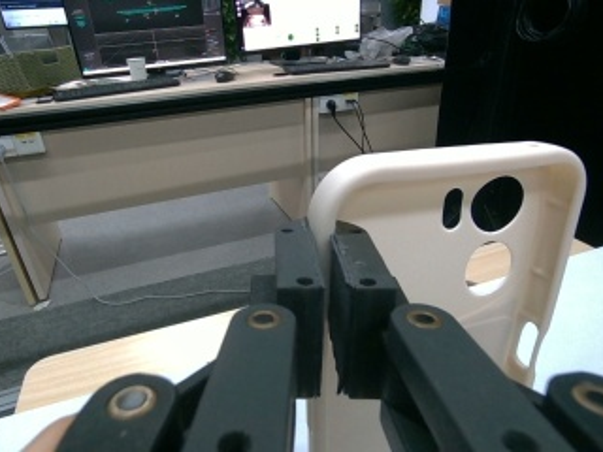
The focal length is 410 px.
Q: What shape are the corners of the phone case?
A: They are rounded.
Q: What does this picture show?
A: A dark robotic gripper is closed on the edge of a cream-coloured phone case, with desks and computer monitors in the background.
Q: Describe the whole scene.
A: In the foreground, a black two-jaw gripper holds the edge of a pale phone case with several cutouts, above a table with a light wood and white surface. Behind it is a long desk with monitors, keyboards and a white cup on top, and some cables hang from a socket below the desktop. The floor is grey, and a large black object stands on the right.
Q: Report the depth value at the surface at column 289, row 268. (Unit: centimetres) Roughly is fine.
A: Close to 9 centimeters.
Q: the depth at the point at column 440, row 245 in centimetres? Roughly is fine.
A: 17 centimeters or so.
